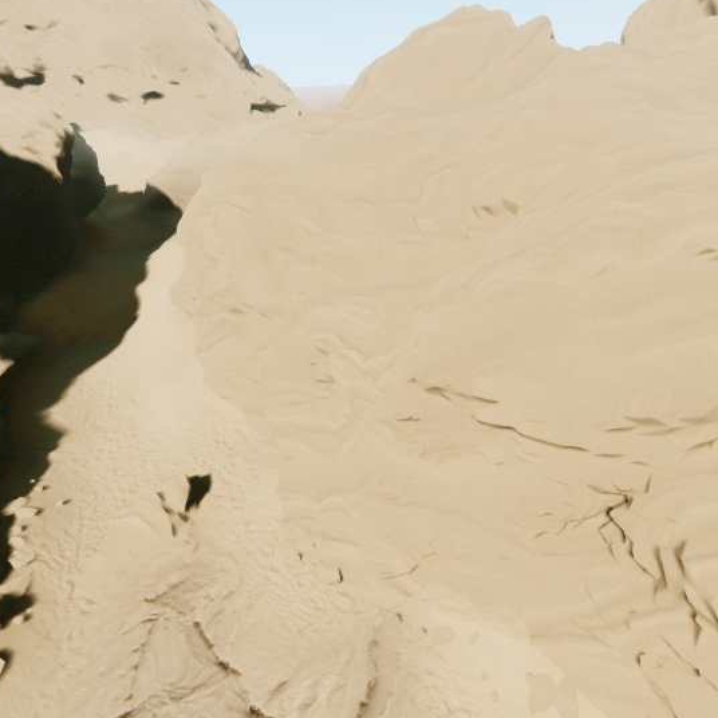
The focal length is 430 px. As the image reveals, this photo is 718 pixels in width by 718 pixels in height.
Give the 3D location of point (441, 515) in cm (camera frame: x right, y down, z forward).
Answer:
(264, 501, 1385)

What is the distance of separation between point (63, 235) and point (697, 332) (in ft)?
122

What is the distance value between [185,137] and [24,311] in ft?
133

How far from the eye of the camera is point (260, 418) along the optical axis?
68.9 ft

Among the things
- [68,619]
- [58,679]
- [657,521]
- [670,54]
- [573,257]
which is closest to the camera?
[657,521]

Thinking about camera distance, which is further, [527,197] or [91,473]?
[91,473]

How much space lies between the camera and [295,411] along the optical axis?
18.2 metres

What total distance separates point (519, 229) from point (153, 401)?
19791 mm

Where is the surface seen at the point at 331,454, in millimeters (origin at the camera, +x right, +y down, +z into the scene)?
(-1109, 3806, 17108)

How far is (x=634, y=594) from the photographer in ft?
34.2

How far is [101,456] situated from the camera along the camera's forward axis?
20308 mm

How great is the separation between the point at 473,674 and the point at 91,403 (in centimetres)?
2201

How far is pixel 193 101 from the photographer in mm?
61240

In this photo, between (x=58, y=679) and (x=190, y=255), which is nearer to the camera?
(x=58, y=679)

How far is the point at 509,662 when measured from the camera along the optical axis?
11991 mm

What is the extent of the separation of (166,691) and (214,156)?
44.4 metres

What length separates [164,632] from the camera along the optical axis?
13449 mm

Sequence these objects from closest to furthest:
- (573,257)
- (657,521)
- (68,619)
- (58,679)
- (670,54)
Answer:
(657,521) → (573,257) → (58,679) → (68,619) → (670,54)

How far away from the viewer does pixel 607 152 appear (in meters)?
12.6

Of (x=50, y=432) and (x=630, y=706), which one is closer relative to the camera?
(x=630, y=706)

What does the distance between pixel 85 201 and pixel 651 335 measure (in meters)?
40.5

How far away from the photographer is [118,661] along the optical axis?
12859 mm

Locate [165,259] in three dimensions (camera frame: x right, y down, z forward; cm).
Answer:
(-1558, -804, 3418)
